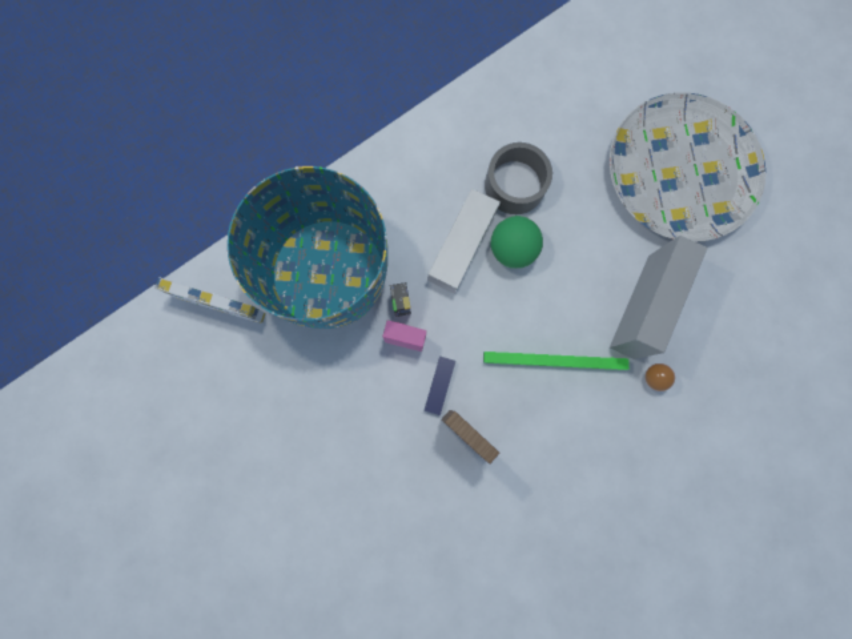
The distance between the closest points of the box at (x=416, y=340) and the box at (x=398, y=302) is 1.6 centimetres.
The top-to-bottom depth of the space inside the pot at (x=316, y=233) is 16.2 centimetres.
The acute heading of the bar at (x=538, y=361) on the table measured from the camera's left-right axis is 3 deg.
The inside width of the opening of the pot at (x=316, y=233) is 18.3 centimetres.
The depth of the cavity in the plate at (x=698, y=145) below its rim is 2.2 centimetres.
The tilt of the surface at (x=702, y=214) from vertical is 90 deg.
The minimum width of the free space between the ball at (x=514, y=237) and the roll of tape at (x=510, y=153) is 1.7 centimetres.
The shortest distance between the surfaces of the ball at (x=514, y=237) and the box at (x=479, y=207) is 1.0 centimetres.
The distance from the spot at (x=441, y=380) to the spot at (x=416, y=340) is 8.4 centimetres.
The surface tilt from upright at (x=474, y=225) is 90 deg.
